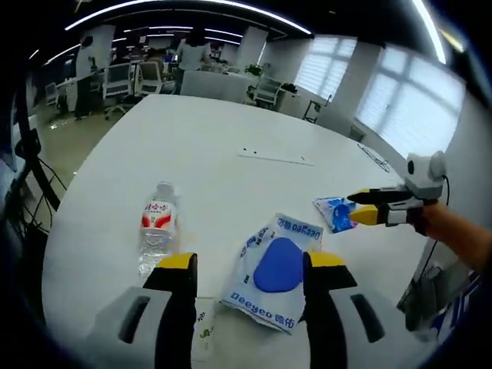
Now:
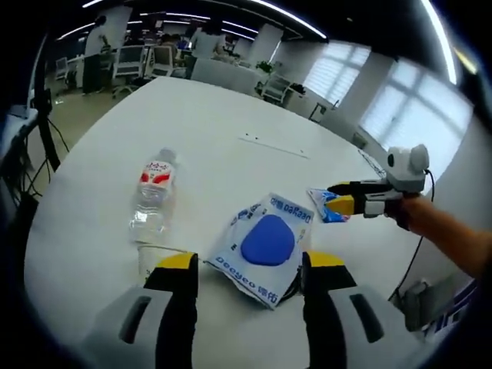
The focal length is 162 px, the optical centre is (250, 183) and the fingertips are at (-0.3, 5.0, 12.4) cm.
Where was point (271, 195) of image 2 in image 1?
[278, 216]
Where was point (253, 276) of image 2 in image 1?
[268, 306]
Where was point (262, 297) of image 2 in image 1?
[280, 325]
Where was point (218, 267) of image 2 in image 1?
[234, 304]
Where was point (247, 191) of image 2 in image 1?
[252, 212]
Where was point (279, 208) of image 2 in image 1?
[287, 229]
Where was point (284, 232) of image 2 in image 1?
[294, 254]
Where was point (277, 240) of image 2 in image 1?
[288, 263]
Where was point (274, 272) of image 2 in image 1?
[289, 297]
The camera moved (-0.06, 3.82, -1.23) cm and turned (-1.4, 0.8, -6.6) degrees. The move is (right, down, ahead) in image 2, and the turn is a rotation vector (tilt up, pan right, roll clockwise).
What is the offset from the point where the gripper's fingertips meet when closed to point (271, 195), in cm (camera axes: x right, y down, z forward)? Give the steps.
Same point in image 1: (278, 216)
Lens distortion: small
Corrected for the turn = (278, 216) rotated by (1.4, -0.8, 6.6) degrees = (272, 215)
Parallax in y = 215 − 195 = 20 px
Pixels from centre = 215 − 183 = 32 px
Depth = (focal length × move down − pixels from centre × move ahead) / parallax = (162 × 3.82 − 32 × (-1.23)) / 20 = (618.84 − (-39.36)) / 20 = 658.2 / 20 = 32.9 cm
Right of the camera ≈ 4.4 cm
Down from the camera ≈ 2.6 cm
Offset = (right, down, depth) − fingertips = (4.4, 2.6, 32.9) − (-0.3, 5.0, 12.4) = (4.7, -2.4, 20.5) cm
Between the fingers? no
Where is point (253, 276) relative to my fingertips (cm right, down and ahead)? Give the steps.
Same point in image 1: (268, 306)
Lens distortion: too large to triangulate
Depth ≈ 18.0 cm
Right of the camera ≈ 0.3 cm
Down from the camera ≈ 11.8 cm
Offset = (right, down, depth) − fingertips = (0.3, 11.8, 18.0) − (-0.3, 5.0, 12.4) = (0.6, 6.8, 5.6) cm
Between the fingers? no
